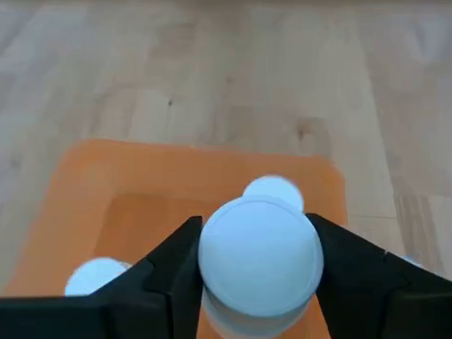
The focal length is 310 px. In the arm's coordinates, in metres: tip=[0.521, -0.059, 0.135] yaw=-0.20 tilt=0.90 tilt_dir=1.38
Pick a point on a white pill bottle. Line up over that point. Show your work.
White pill bottle: at (260, 256)
Going straight down, the gripper lands at: (251, 225)
Gap right in the image ≈ 0.001 m
Gap up in the image ≈ -0.016 m
Image right, in the arm's axes = (cos(yaw), sin(yaw)) = (cos(-0.20), sin(-0.20)) = (0.980, -0.199)
Image up, in the arm's axes = (-sin(yaw), cos(yaw)) = (0.199, 0.980)
Move = gap right · image right + gap up · image up = 0.001 · (0.980, -0.199) + (-0.016) · (0.199, 0.980) = (-0.002, -0.016) m
Target = tip + move = (0.521, -0.059) + (-0.002, -0.016) = (0.519, -0.075) m
Distance to move = √((-0.002)² + (-0.016)²) = 0.016 m
Lined up already (within 0.02 m)? 0.016 < 0.02, so yes
